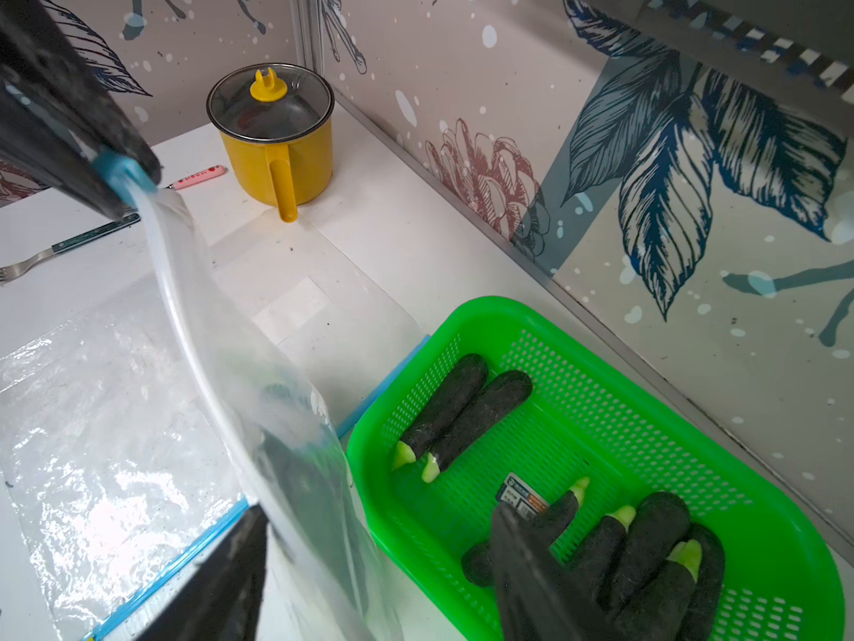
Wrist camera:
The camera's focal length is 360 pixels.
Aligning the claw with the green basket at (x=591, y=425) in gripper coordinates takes 23 centimeters right and 19 centimeters down.
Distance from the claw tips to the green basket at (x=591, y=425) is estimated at 39 centimeters.
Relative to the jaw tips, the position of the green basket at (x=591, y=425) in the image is higher.
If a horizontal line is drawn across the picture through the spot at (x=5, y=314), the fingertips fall below it.
